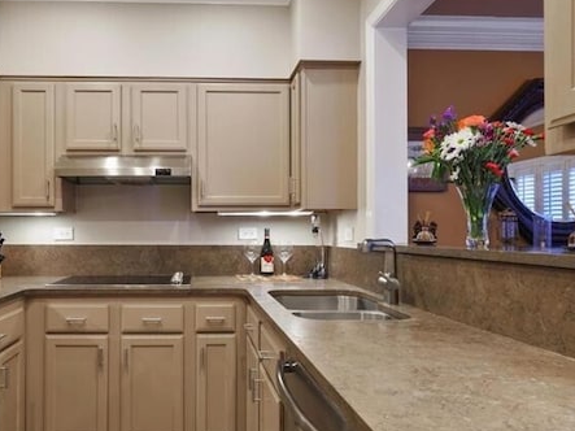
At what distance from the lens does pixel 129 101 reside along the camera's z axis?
294 cm

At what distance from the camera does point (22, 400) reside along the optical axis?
2.46m

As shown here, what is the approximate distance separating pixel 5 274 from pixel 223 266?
1.37 m

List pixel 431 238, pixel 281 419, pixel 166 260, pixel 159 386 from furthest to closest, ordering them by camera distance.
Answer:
1. pixel 166 260
2. pixel 159 386
3. pixel 431 238
4. pixel 281 419

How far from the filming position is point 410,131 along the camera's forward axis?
3.34 meters

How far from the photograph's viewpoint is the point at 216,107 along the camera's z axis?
3.01 m

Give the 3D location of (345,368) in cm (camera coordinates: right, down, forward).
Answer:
(13, 33, 108)

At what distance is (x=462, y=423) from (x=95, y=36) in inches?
117

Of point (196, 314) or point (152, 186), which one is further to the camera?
point (152, 186)

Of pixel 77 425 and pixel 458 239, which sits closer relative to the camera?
pixel 77 425

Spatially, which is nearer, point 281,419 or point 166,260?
point 281,419

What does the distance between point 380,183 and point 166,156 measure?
48.8 inches

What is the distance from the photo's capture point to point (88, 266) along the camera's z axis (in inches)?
123

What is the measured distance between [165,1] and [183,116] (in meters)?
0.71

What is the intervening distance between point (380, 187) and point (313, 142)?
1.61ft

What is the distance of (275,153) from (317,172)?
1.09 ft

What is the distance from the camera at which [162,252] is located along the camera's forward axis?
10.5 feet

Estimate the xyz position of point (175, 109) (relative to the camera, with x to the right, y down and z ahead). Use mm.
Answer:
(-661, -623, 2971)

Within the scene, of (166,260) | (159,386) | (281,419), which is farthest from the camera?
(166,260)

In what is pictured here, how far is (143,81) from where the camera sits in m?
2.97

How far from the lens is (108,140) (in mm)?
2905

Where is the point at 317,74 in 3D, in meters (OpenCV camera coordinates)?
(0.16, -0.78, 2.85)

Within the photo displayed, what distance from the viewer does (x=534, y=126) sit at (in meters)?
3.40
